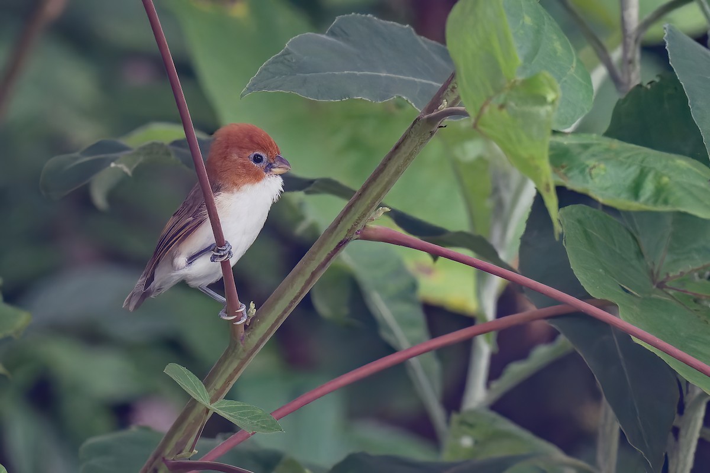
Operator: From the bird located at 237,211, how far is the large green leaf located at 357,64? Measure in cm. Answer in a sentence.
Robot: The real-world distance between the bird located at 237,211 and the large green leaf located at 357,64 is approximately 16.2 cm.
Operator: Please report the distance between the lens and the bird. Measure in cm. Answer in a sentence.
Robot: From the viewpoint of this photo, the bird is 59.8 cm away.
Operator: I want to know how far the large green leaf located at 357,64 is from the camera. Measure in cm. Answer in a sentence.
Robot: The camera is separated from the large green leaf located at 357,64 by 45.8 cm.
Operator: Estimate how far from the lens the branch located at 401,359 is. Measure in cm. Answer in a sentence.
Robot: Judging by eye, the branch located at 401,359 is 44.1 cm from the camera.
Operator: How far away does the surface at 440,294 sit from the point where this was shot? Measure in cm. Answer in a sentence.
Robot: The range from the camera to the surface at 440,294 is 78.7 cm.
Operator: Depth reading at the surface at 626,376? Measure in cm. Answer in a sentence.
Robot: From the lens, the surface at 626,376 is about 48.9 cm away.
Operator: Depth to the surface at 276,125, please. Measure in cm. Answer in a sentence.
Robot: The surface at 276,125 appears at a camera distance of 82.3 cm.
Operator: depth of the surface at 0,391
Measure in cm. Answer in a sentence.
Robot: From the viewpoint of this photo, the surface at 0,391 is 81.1 cm away.
